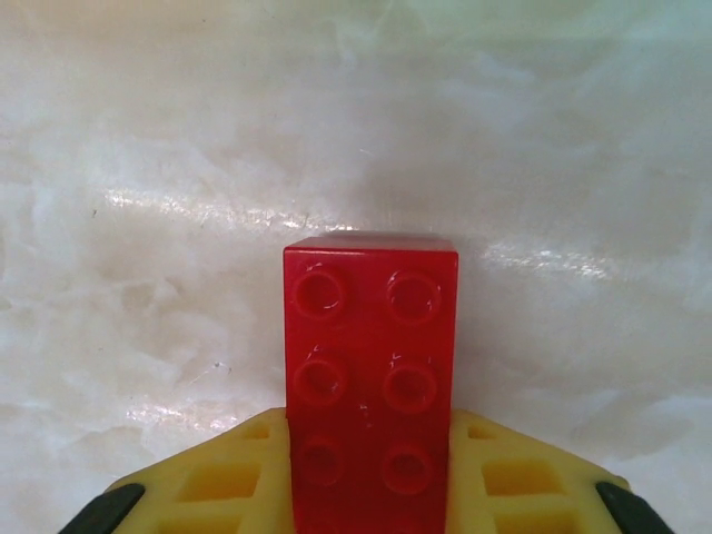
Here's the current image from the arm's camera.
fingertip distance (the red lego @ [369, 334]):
2.8 cm
